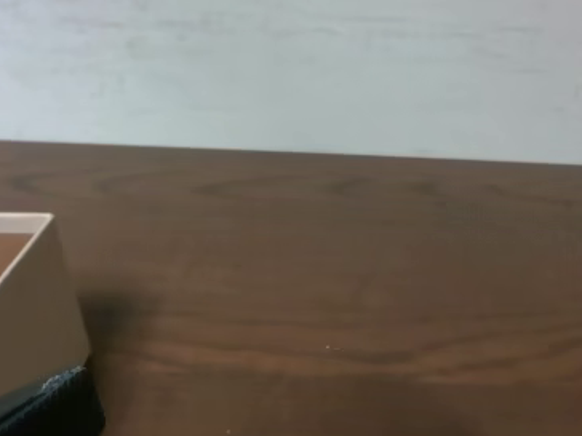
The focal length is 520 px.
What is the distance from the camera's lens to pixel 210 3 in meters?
0.540

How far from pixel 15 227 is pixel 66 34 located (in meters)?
0.358

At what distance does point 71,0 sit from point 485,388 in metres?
0.534

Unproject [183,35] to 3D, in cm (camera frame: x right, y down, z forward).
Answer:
(-11.2, -19.1, 55.9)

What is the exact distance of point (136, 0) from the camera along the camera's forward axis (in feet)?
1.791

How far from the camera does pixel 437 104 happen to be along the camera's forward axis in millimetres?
569

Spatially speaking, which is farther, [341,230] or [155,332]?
[341,230]

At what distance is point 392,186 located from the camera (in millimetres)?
536

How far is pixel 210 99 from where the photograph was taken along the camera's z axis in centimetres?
59.2

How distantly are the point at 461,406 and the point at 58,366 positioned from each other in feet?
0.747

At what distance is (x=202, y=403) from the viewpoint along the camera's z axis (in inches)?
11.94

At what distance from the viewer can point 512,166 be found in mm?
580

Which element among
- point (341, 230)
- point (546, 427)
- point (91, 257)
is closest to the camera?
point (546, 427)

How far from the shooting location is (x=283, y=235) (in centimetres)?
45.7

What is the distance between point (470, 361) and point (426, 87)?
1.104 feet

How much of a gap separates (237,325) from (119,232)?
0.163m

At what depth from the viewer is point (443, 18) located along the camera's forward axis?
0.523 m

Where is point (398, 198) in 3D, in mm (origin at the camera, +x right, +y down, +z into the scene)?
(108, -19, 512)

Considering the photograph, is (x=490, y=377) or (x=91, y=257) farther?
(x=91, y=257)

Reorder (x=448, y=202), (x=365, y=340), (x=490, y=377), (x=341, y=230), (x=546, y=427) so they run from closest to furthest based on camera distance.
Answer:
(x=546, y=427)
(x=490, y=377)
(x=365, y=340)
(x=341, y=230)
(x=448, y=202)

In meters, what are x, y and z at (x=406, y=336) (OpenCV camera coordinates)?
(0.079, 0.080, 0.345)

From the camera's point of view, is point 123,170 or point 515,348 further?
point 123,170

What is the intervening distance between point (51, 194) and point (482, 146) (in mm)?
461
